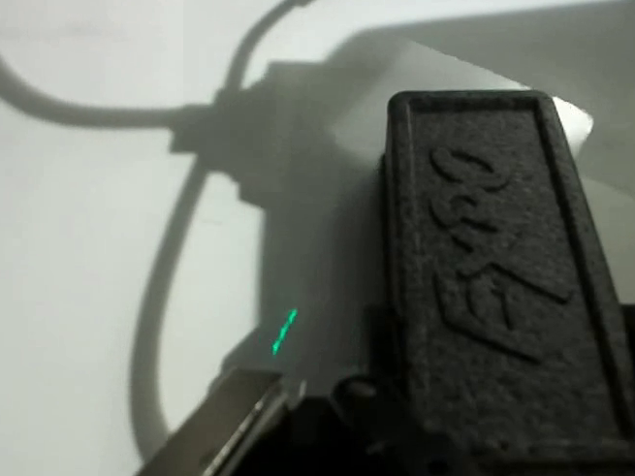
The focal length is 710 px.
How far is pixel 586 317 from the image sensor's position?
0.483 ft

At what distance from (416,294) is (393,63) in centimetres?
14.8

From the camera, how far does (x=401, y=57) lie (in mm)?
280

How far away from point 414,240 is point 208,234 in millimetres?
63

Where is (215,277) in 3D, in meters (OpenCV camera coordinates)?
(-0.026, 0.010, 0.188)

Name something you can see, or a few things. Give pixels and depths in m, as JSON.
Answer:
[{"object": "dark grey block", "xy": [501, 210], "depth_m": 0.170}]

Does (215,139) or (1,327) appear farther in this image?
(215,139)

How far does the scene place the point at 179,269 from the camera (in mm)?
189

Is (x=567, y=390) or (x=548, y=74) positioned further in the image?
(x=548, y=74)

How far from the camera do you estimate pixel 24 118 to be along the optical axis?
223 mm

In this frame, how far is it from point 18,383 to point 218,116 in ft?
0.357

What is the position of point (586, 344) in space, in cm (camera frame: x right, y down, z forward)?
(5.6, 2.2, 14.2)

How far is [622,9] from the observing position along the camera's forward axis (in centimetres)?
34.3

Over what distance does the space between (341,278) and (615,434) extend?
86 millimetres

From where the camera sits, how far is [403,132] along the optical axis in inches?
7.45

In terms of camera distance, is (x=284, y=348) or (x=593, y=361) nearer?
(x=593, y=361)

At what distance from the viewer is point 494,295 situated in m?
0.152

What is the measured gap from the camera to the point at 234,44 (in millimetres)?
269
